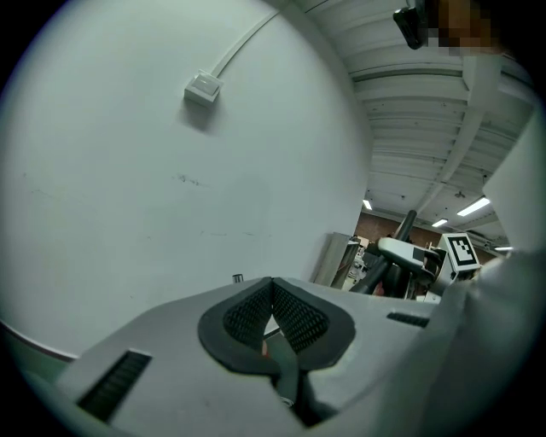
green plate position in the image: not in the image
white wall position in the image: column 171, row 214
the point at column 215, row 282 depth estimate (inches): 18.2
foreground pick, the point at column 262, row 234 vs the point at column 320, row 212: point at column 262, row 234
